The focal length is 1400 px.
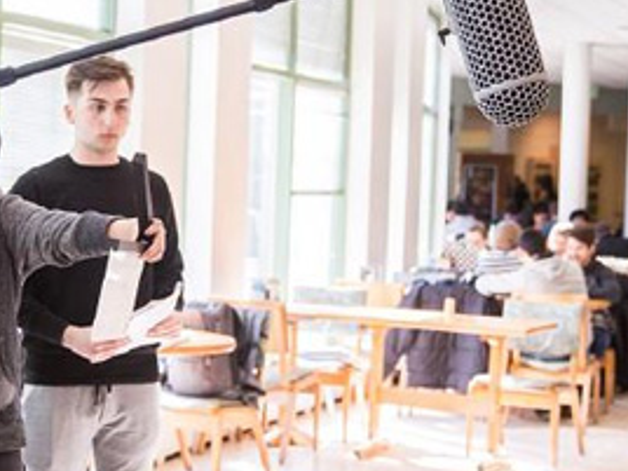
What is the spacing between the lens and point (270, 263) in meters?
9.37

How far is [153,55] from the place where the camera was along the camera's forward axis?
7.06m

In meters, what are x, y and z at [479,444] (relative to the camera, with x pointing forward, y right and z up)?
(8.56, 0.98, -1.25)

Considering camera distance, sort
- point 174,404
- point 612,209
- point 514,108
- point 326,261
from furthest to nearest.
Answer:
point 612,209 → point 326,261 → point 174,404 → point 514,108

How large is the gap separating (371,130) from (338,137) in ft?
0.93

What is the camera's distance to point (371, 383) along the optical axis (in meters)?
8.31

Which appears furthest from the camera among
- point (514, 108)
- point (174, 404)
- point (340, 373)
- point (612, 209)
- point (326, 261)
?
point (612, 209)

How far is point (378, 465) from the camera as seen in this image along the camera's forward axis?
767cm

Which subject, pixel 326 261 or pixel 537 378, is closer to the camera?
pixel 537 378

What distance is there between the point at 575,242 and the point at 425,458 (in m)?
2.34

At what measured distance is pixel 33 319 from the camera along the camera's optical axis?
3494 millimetres

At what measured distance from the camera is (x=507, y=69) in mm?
1716

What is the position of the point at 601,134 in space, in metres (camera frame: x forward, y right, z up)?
(25.95, 5.13, 1.82)

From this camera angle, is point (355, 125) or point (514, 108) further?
point (355, 125)

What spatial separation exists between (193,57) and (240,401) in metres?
2.20

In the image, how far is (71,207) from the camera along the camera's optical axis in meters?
3.66

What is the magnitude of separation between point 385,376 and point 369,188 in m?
2.11

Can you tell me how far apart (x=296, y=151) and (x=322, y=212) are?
752 millimetres

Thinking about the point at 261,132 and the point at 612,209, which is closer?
the point at 261,132

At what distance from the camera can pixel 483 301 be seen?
868cm

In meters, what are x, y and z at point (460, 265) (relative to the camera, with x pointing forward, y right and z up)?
(10.57, 1.08, -0.23)

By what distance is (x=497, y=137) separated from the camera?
2501cm

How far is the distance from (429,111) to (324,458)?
6173 mm
